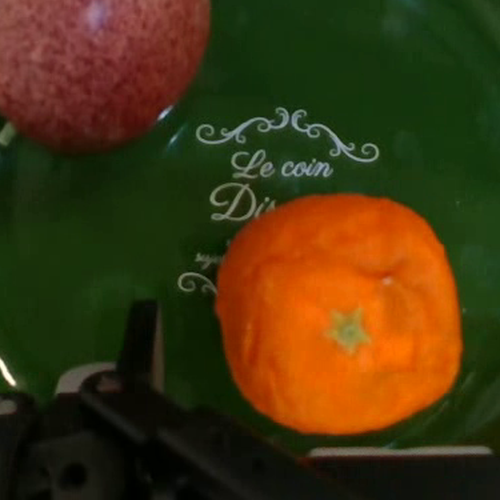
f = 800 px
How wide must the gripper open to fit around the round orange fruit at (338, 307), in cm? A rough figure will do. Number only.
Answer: 6
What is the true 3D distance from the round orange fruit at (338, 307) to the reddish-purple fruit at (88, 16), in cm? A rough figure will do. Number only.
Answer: 9
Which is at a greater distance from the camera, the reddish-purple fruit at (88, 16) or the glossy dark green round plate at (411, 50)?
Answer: glossy dark green round plate
